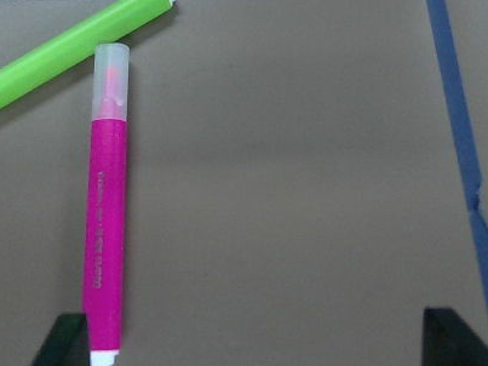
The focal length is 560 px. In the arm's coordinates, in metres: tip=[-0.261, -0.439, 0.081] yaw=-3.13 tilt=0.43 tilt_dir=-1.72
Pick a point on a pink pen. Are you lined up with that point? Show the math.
Pink pen: pixel (104, 232)
Where the gripper would land: (228, 320)
Gap right in the image ≈ -0.050 m
Gap up in the image ≈ 0.036 m
Image right, in the arm's axes = (cos(yaw), sin(yaw)) = (cos(-3.13), sin(-3.13)) = (-1.000, -0.012)
Image up, in the arm's axes = (-sin(yaw), cos(yaw)) = (0.012, -1.000)
Move = gap right × image right + gap up × image up = -0.050 × (-1.000, -0.012) + 0.036 × (0.012, -1.000) = (0.050, -0.035) m
Goal = tip + move = (-0.261, -0.439) + (0.050, -0.035) = (-0.211, -0.474) m
Length of the move = √(0.050² + (-0.035)²) = 0.061 m
Lined up (within 0.02 m)? 0.061 ≥ 0.02, so no
